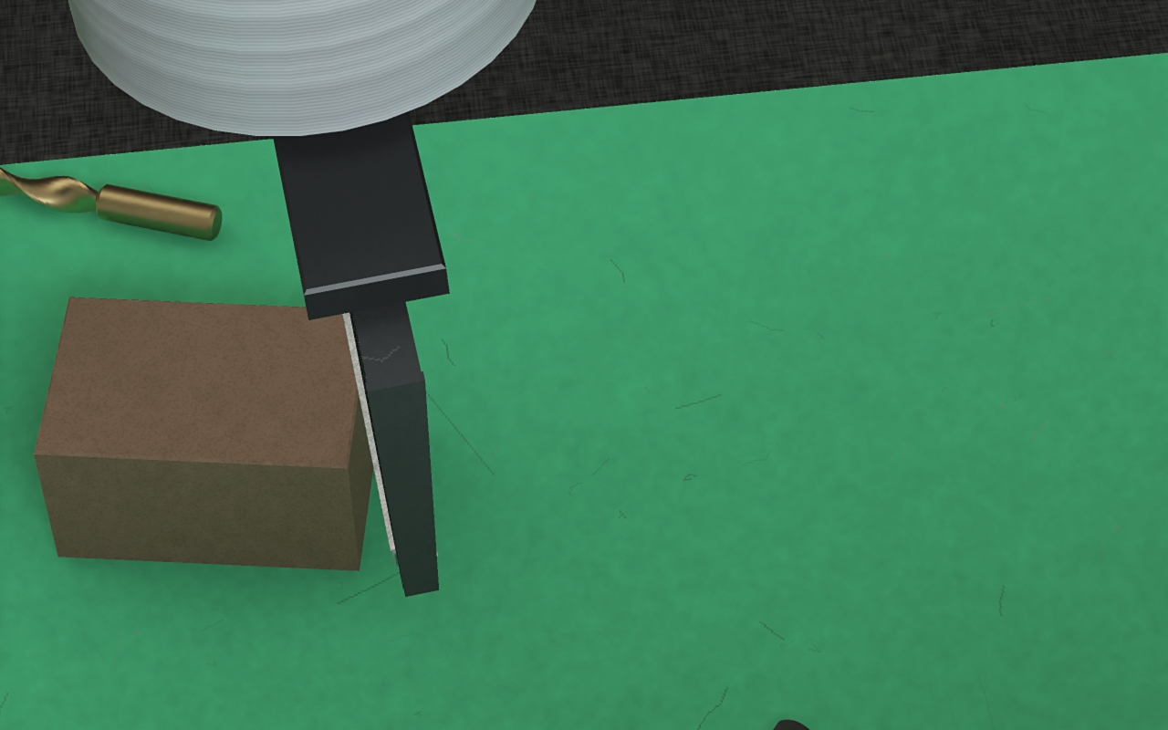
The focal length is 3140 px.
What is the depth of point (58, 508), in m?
0.911
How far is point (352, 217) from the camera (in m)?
0.423
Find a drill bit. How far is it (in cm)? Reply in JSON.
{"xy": [119, 204], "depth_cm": 100.7}
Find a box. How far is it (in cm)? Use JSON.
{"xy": [204, 436], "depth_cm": 89.4}
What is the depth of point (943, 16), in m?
2.264
